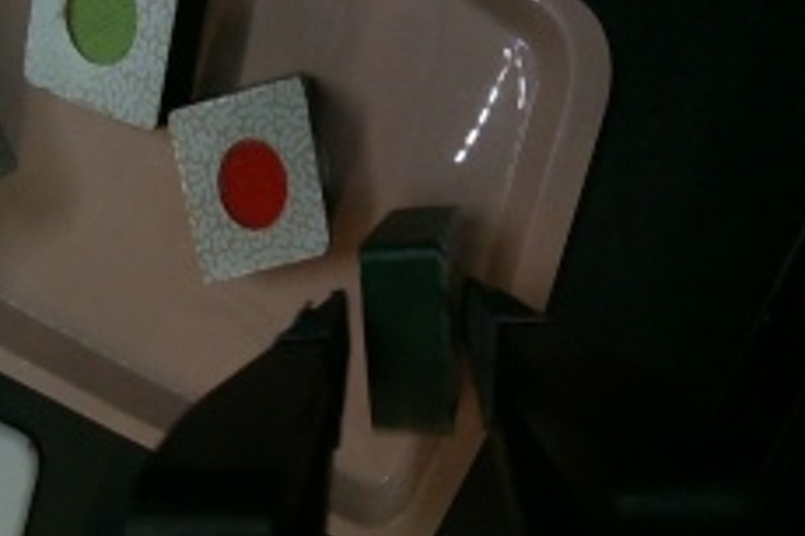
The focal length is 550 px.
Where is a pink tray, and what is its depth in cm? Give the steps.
Location: (449, 68)
Endpoints: (5, 122), (596, 122)
Size in pixels = 596 - 5 = 591 px
Real size: about 18.2 cm
Depth = focal length * real size / size in pixels = 550 * 18.2 / 591 = 16.9 cm
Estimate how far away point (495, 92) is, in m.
0.167
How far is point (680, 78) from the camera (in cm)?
16.5
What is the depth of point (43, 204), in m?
0.177
